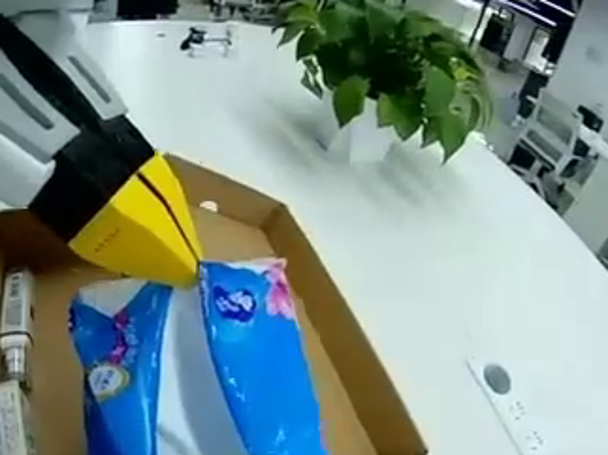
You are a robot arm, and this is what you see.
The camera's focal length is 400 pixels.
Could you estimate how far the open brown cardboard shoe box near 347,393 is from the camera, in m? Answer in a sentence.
The open brown cardboard shoe box near 347,393 appears at a camera distance of 0.316 meters.

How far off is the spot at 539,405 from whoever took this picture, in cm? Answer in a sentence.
The z-distance from the camera to the spot at 539,405 is 37.7 centimeters.

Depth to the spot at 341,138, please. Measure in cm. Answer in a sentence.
Along the camera's viewing axis, the spot at 341,138 is 67.1 centimeters out.

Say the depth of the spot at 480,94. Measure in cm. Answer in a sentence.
The depth of the spot at 480,94 is 58.9 centimeters.

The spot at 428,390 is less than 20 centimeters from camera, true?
No

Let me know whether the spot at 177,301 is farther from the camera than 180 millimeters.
No

